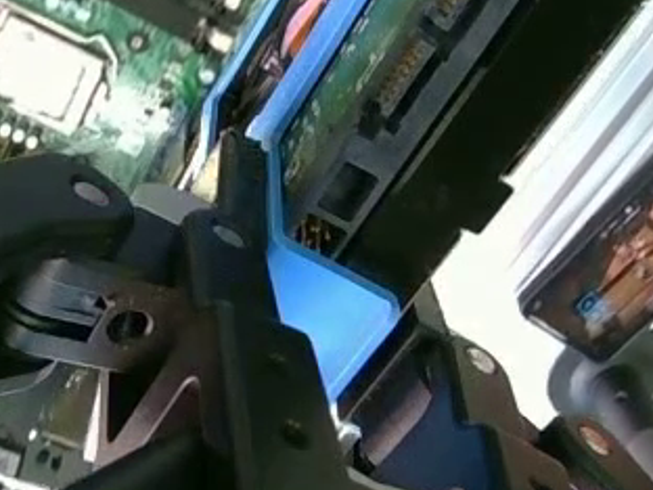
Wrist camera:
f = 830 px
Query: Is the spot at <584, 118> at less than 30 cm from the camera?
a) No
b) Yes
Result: a
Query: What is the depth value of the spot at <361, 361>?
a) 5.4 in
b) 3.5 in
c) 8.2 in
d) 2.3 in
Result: a
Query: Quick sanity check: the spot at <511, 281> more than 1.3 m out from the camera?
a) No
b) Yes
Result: a
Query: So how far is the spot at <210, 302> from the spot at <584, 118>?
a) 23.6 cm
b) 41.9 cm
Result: b
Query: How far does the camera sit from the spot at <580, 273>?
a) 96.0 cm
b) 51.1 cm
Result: b
